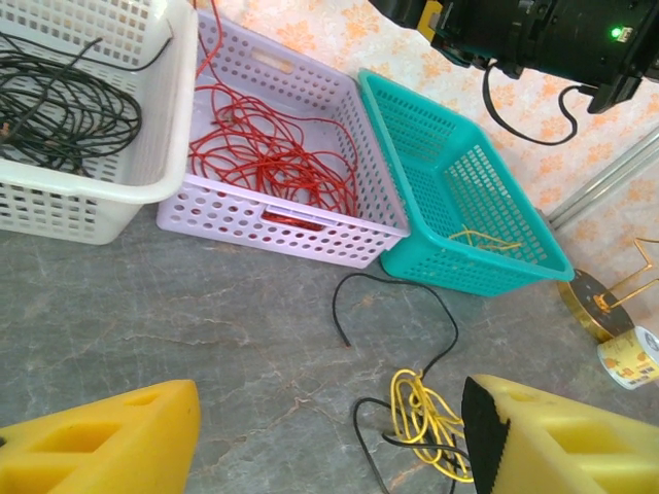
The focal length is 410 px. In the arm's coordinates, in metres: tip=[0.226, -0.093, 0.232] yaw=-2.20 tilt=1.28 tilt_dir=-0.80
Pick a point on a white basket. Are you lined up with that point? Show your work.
White basket: at (58, 205)
Spot straight below the gripper: below the image
Gap right in the image ≈ -0.123 m
Gap up in the image ≈ 0.173 m
Image right, in the arm's axes = (cos(yaw), sin(yaw)) = (cos(-2.20), sin(-2.20)) = (-0.589, -0.808)
Image up, in the arm's axes = (-sin(yaw), cos(yaw)) = (0.808, -0.589)
Move = gap right × image right + gap up × image up = -0.123 × (-0.589, -0.808) + 0.173 × (0.808, -0.589) = (0.212, -0.003) m
Goal = tip + move = (0.226, -0.093) + (0.212, -0.003) = (0.438, -0.096) m
Distance to move = √(0.212² + (-0.003)²) = 0.212 m
Lined up (within 0.02 m)? 0.212 ≥ 0.02, so no
